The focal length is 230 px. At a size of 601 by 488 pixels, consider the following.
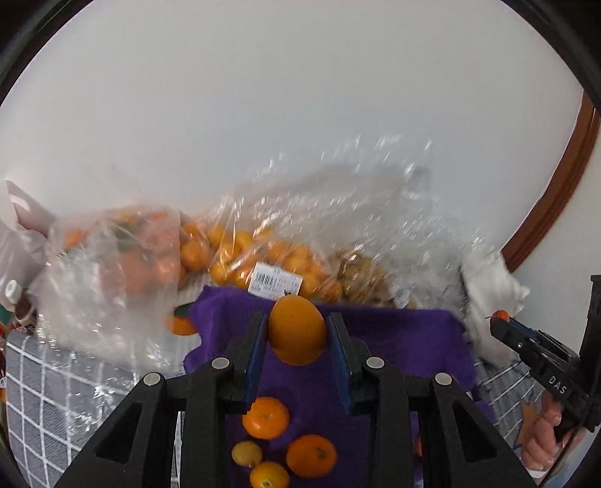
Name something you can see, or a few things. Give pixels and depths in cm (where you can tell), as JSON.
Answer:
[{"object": "purple towel", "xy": [394, 338], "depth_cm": 27.1}, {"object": "white barcode label", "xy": [276, 283], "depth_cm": 26.2}, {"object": "grey sheet", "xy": [45, 405]}]

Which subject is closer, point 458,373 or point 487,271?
point 458,373

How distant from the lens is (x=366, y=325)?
0.859 feet

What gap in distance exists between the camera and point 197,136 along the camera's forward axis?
8.68 inches

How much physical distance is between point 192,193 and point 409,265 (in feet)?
1.058

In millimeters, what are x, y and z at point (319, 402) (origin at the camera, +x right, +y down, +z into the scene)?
(22, 142, 199)

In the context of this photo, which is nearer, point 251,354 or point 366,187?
point 251,354

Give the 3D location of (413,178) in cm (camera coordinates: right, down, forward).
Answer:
(16.6, -11.8, 28.8)

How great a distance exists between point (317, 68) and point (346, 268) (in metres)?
0.253

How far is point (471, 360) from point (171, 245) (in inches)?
16.30

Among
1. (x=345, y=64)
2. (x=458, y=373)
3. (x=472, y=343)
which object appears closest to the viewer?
(x=345, y=64)

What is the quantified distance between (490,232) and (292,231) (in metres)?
0.480

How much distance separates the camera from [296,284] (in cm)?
26.3

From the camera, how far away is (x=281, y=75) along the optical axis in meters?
0.183

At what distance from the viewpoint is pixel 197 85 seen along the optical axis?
17.5 centimetres

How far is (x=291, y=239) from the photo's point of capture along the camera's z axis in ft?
0.950

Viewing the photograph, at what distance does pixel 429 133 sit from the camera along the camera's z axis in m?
0.240

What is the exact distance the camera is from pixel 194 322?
22.1 centimetres
